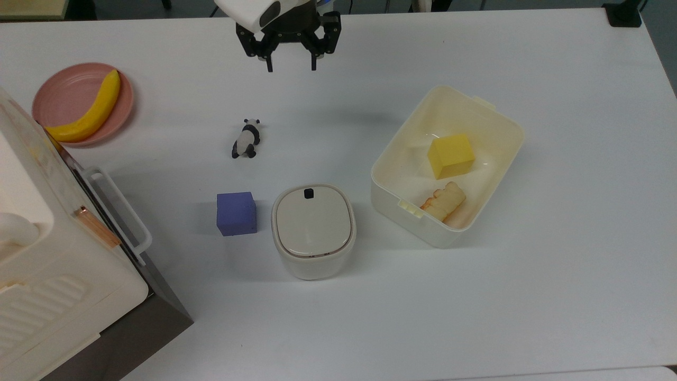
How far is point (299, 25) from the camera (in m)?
0.58
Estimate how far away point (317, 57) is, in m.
0.69
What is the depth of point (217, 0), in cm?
51.4
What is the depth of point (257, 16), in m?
0.51
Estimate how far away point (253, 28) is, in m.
0.52
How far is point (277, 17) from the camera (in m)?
0.56
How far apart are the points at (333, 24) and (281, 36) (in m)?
0.07
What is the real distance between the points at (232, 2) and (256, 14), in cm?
3.0
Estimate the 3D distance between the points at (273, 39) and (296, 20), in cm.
7.1
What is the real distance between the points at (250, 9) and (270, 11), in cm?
2.4
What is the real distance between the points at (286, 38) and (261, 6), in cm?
14.2
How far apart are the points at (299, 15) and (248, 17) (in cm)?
8.5
